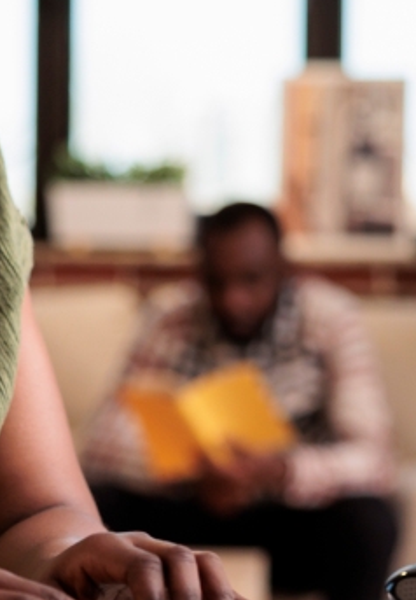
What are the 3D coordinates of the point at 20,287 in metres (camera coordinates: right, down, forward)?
(-0.16, -0.01, 1.36)

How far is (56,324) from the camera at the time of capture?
13.7 feet

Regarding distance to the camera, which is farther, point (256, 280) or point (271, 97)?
point (271, 97)

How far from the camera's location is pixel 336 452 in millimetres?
3665

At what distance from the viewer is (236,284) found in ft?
12.6

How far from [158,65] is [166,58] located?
3cm

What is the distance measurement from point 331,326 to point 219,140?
0.99 metres

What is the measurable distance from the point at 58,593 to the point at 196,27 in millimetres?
3896

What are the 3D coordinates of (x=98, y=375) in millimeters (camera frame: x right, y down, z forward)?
(-281, 193, 4156)

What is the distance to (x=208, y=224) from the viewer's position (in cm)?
388

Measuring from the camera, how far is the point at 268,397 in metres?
3.72

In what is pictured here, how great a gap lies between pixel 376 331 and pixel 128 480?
2.74ft

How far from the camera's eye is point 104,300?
14.0ft

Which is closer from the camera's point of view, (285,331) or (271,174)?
(285,331)

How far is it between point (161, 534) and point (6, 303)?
2.37 m

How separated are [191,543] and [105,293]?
3.00 ft

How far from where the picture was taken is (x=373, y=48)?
4608 mm

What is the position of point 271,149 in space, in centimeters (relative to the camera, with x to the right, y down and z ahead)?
(18, -43, 461)

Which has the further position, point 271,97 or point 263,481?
point 271,97

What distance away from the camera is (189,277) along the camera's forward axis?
15.1 ft

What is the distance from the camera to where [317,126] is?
4.52 meters
